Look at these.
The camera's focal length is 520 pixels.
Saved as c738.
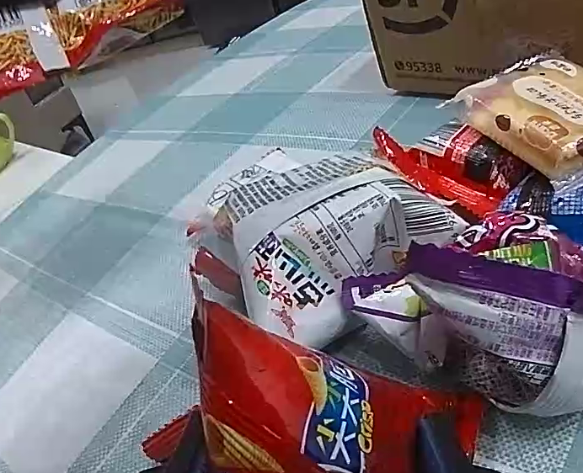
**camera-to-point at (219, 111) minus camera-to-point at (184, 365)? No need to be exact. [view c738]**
20cm

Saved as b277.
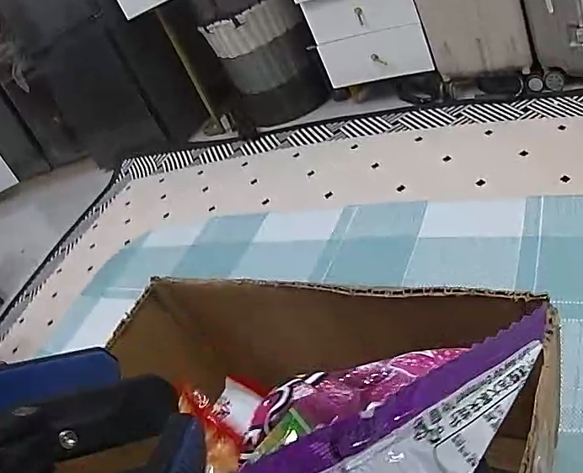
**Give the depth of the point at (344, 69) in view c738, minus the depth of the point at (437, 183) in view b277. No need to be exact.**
-82cm

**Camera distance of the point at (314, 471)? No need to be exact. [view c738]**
10cm

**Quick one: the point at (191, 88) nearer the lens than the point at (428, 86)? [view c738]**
no

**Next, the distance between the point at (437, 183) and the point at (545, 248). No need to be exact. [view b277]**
94cm

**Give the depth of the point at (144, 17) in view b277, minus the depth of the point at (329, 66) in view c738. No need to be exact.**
152cm

